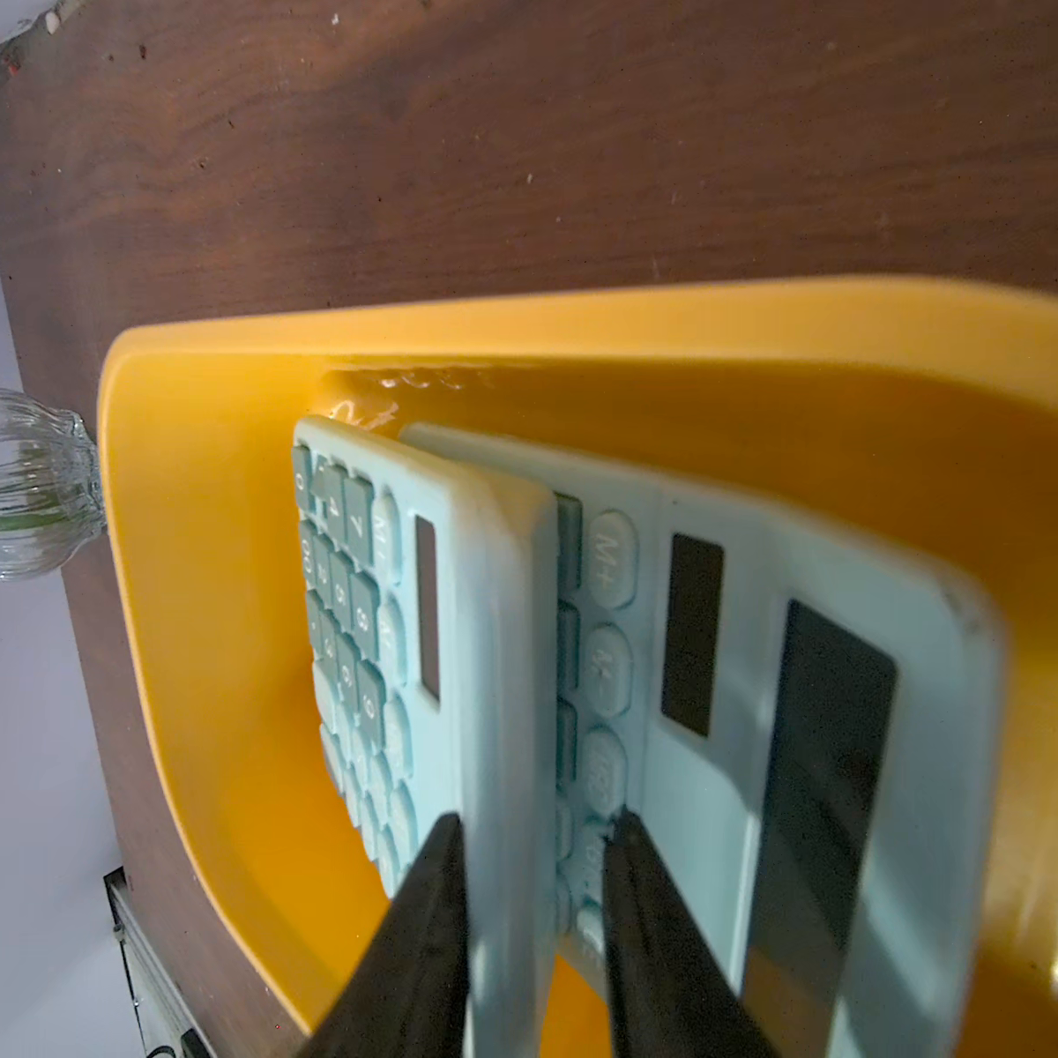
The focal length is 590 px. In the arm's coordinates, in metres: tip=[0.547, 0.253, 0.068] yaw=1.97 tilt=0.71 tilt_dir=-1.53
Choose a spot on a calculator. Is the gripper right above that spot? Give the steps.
Calculator: pixel (486, 640)
Going straight down, the gripper lands at: (597, 792)
Gap right in the image ≈ 0.001 m
Gap up in the image ≈ 0.040 m
Image right, in the arm's axes = (cos(yaw), sin(yaw)) = (cos(1.97), sin(1.97)) = (-0.389, 0.921)
Image up, in the arm's axes = (-sin(yaw), cos(yaw)) = (-0.921, -0.389)
Move = gap right × image right + gap up × image up = 0.001 × (-0.389, 0.921) + 0.040 × (-0.921, -0.389) = (-0.037, -0.015) m
New position = tip + move = (0.547, 0.253) + (-0.037, -0.015) = (0.510, 0.238) m
Length of the move = √((-0.037)² + (-0.015)²) = 0.040 m
Lined up (within 0.02 m)? 0.040 ≥ 0.02, so no
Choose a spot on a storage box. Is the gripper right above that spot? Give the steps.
Storage box: pixel (595, 310)
Going straight down, the gripper lands at: (597, 792)
Gap right in the image ≈ 0.020 m
Gap up in the image ≈ 0.076 m
Image right, in the arm's axes = (cos(yaw), sin(yaw)) = (cos(1.97), sin(1.97)) = (-0.389, 0.921)
Image up, in the arm's axes = (-sin(yaw), cos(yaw)) = (-0.921, -0.389)
Move = gap right × image right + gap up × image up = 0.020 × (-0.389, 0.921) + 0.076 × (-0.921, -0.389) = (-0.078, -0.011) m
New position = tip + move = (0.547, 0.253) + (-0.078, -0.011) = (0.469, 0.242) m
Length of the move = √((-0.078)² + (-0.011)²) = 0.079 m
Lined up (within 0.02 m)? 0.079 ≥ 0.02, so no
